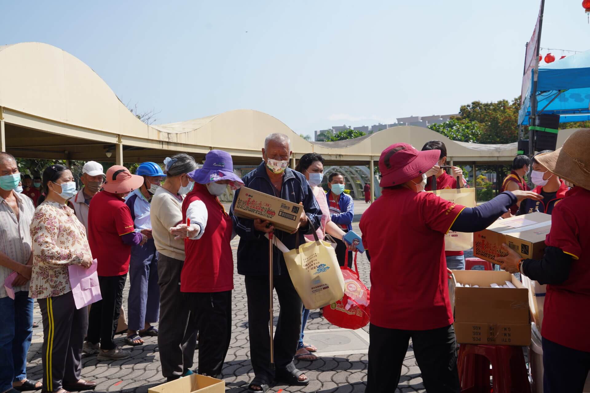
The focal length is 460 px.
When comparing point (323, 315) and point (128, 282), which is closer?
point (323, 315)

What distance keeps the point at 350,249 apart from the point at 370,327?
191cm

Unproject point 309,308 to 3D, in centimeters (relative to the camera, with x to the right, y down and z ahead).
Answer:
(11, 85, 349)

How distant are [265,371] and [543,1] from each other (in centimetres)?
853

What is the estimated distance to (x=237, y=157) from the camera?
59.2 ft

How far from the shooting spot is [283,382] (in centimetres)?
399

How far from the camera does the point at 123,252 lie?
468 centimetres

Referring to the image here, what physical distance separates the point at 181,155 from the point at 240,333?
2.30 metres

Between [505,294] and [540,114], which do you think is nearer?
[505,294]

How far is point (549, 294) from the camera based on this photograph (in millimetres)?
2389

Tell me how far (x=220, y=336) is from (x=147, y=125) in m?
10.4

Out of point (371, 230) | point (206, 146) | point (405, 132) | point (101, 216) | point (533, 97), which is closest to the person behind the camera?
point (371, 230)

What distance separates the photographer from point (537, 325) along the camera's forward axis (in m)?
3.07

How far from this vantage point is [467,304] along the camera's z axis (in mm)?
3082

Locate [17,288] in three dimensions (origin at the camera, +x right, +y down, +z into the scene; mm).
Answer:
(-2242, 741, 3691)

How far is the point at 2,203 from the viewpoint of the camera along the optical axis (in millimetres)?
3689

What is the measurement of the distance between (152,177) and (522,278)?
13.3ft

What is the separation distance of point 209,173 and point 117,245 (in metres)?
1.68

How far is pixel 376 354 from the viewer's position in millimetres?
2742

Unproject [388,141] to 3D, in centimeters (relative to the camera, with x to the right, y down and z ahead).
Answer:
(488, -285, 2378)

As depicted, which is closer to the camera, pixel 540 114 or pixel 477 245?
pixel 477 245

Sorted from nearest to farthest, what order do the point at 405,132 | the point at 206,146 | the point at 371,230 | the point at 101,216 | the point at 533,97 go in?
the point at 371,230 → the point at 101,216 → the point at 533,97 → the point at 206,146 → the point at 405,132

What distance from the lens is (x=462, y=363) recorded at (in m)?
3.22
